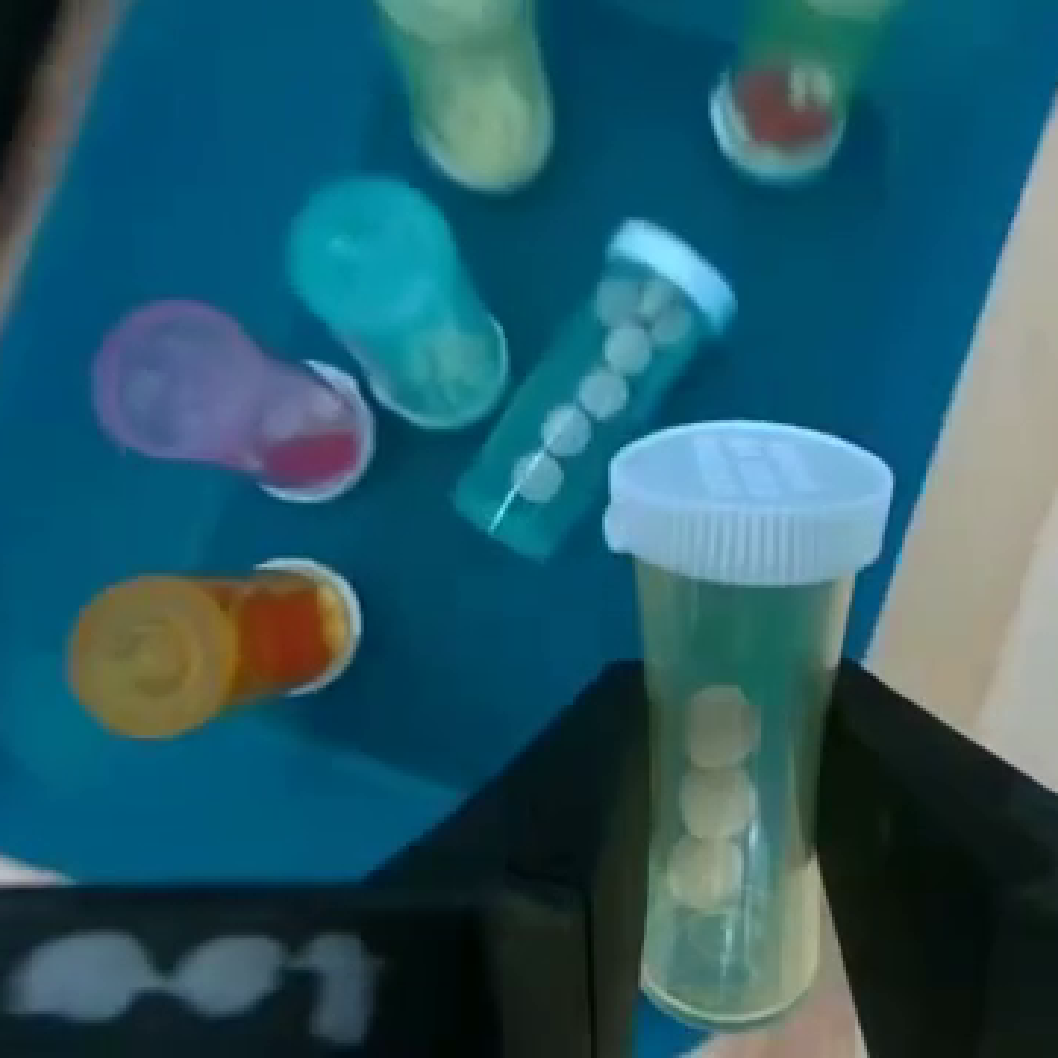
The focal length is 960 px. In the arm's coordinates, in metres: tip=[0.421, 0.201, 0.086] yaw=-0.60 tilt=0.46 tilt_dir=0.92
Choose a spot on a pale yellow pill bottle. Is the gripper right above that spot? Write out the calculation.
Pale yellow pill bottle: pixel (730, 733)
Where the gripper would land: (738, 706)
Error right in the picture ≈ -0.003 m
Error up in the picture ≈ -0.002 m
Picture right, in the arm's axes = (cos(yaw), sin(yaw)) = (cos(-0.60), sin(-0.60)) = (0.825, -0.565)
Picture up, in the arm's axes = (-sin(yaw), cos(yaw)) = (0.565, 0.825)
Move = error right × picture right + error up × picture up = -0.003 × (0.825, -0.565) + (-0.002) × (0.565, 0.825) = (-0.004, 0.000) m
Goal = tip + move = (0.421, 0.201) + (-0.004, 0.000) = (0.417, 0.201) m
Length of the move = √((-0.004)² + 0.000²) = 0.004 m
Lined up (within 0.02 m)? 0.004 < 0.02, so yes
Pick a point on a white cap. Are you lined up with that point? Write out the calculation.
White cap: pixel (750, 492)
Where the gripper would land: (738, 706)
Error right in the picture ≈ -0.002 m
Error up in the picture ≈ 0.021 m
Picture right, in the arm's axes = (cos(yaw), sin(yaw)) = (cos(-0.60), sin(-0.60)) = (0.825, -0.565)
Picture up, in the arm's axes = (-sin(yaw), cos(yaw)) = (0.565, 0.825)
Move = error right × picture right + error up × picture up = -0.002 × (0.825, -0.565) + 0.021 × (0.565, 0.825) = (0.010, 0.018) m
Goal = tip + move = (0.421, 0.201) + (0.010, 0.018) = (0.431, 0.219) m
Length of the move = √(0.010² + 0.018²) = 0.021 m
Lined up (within 0.02 m)? 0.021 ≥ 0.02, so no
